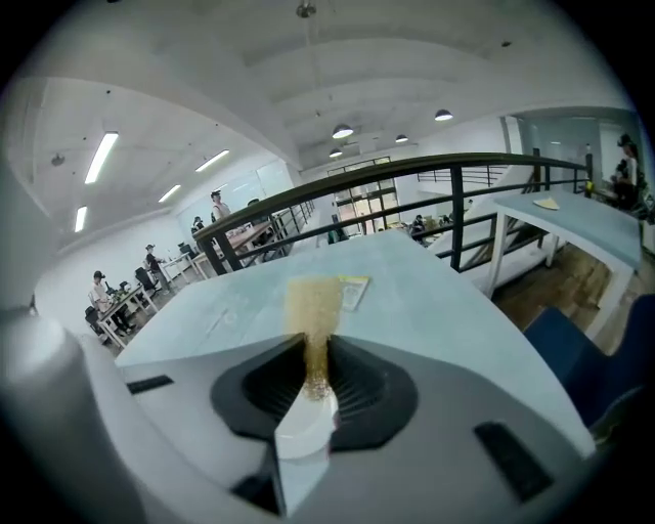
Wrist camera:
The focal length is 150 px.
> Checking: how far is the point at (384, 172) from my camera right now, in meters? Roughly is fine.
0.64 m.
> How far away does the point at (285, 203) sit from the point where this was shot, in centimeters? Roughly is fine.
72 cm.
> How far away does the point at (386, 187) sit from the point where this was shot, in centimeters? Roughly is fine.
593 cm.
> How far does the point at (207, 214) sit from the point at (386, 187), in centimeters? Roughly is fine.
697 cm.
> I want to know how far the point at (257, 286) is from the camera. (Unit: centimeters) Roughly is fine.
51 cm.
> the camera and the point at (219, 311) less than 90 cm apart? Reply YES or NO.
YES.
